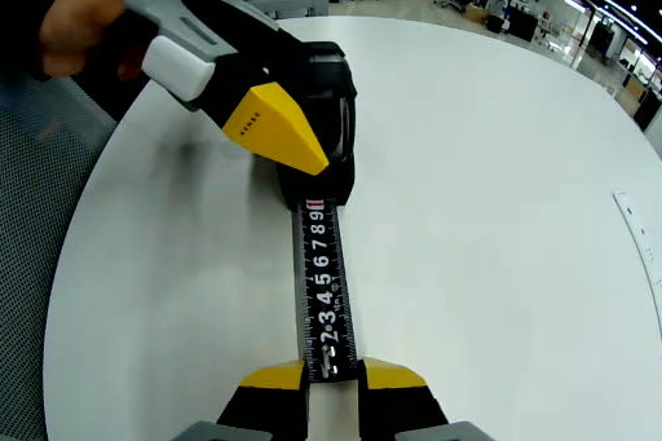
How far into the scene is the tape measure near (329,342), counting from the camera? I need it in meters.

Around 0.117 meters.

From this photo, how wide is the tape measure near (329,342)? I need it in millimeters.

Close to 23 millimeters.

